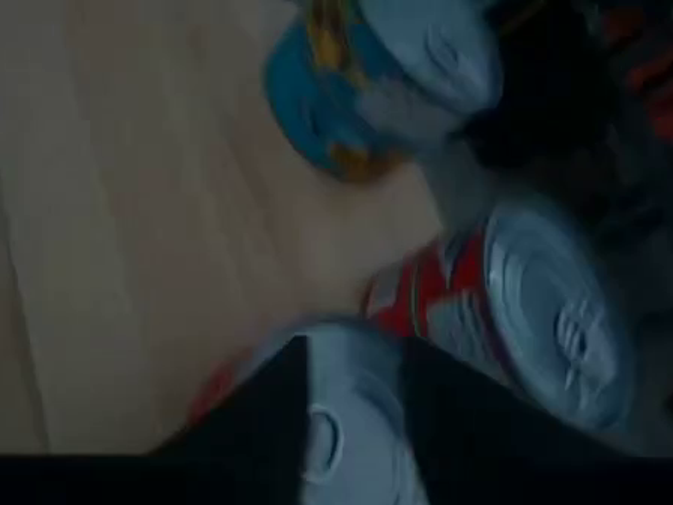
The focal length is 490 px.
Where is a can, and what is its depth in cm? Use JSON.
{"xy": [497, 293], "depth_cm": 15.1}
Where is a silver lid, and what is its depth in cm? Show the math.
Location: (558, 322)
Endpoints: (503, 205), (605, 426)
Apparent span = √((605 - 503)² + (426 - 205)²) = 243 px
Real span ≈ 8.1 cm
Depth = focal length × real span / apparent span = 490 × 8.1 / 243 = 16.3 cm
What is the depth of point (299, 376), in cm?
8.5
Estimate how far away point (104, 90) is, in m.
0.173
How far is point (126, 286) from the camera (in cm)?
15.3
